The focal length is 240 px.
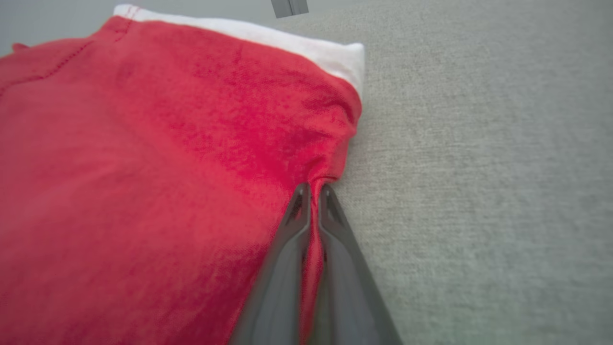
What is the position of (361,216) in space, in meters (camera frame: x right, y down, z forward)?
(0.021, 0.018, 0.091)

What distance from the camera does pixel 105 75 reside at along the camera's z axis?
0.108 m

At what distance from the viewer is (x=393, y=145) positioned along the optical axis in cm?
10.7

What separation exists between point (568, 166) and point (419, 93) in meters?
0.068

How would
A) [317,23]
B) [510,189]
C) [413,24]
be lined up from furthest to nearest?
[317,23] → [413,24] → [510,189]

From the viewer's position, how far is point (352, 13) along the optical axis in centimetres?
20.4

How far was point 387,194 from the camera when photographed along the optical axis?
0.310 ft

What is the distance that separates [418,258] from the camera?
7.9cm

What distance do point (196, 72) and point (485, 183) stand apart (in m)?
0.128

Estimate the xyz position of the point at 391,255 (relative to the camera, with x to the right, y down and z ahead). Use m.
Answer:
(0.030, 0.029, 0.081)

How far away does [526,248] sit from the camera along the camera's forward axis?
0.243 feet

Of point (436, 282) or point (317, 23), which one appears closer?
point (436, 282)

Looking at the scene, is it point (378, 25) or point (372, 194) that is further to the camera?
point (378, 25)

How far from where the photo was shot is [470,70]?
0.127 meters

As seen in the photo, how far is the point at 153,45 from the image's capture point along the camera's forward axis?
0.108 metres

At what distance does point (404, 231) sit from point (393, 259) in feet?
0.036

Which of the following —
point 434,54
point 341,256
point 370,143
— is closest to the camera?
point 341,256

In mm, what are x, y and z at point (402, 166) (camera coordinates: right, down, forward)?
(41, -2, 100)

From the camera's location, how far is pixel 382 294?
7.5 centimetres

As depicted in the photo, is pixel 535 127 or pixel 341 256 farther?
pixel 535 127

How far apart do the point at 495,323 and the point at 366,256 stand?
4.0 centimetres
